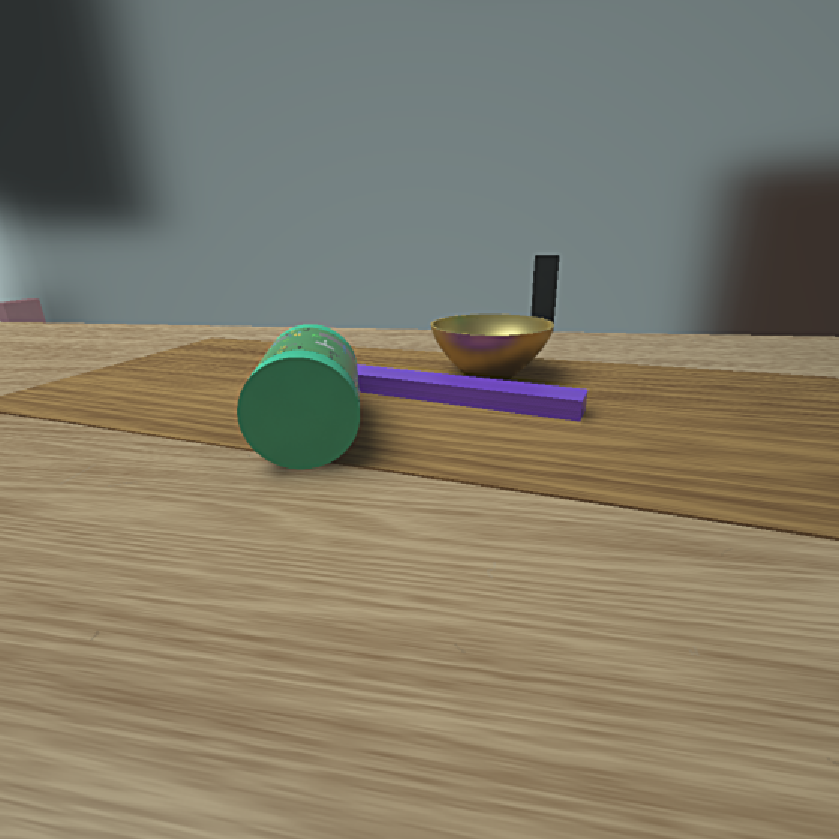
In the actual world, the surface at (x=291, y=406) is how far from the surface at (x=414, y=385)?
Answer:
about 12.7 centimeters
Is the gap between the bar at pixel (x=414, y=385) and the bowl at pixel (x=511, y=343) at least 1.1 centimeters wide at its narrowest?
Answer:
yes
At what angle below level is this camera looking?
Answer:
about 21 deg
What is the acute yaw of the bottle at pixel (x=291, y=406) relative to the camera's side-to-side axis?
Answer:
about 82 deg
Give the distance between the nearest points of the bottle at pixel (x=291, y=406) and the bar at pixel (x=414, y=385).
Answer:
about 0.9 centimeters
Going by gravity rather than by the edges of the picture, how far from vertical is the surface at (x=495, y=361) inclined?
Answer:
about 37 deg
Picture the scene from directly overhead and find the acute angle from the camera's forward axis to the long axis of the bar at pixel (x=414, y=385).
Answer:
about 64 deg
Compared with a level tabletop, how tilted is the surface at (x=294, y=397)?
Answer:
about 90 deg
